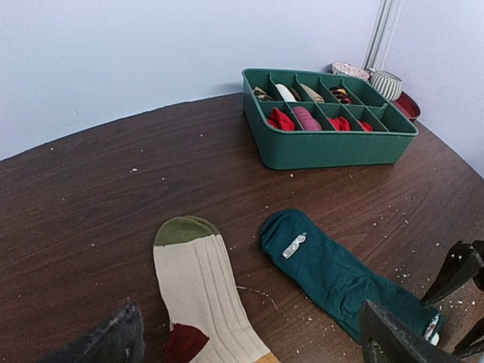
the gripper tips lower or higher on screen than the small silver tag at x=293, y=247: lower
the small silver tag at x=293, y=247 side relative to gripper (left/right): right
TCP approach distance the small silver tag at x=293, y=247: 7in
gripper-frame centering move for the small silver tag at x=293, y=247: right 2in / down 4in
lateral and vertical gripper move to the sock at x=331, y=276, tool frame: right 4in / down 5in
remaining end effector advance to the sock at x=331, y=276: 6in
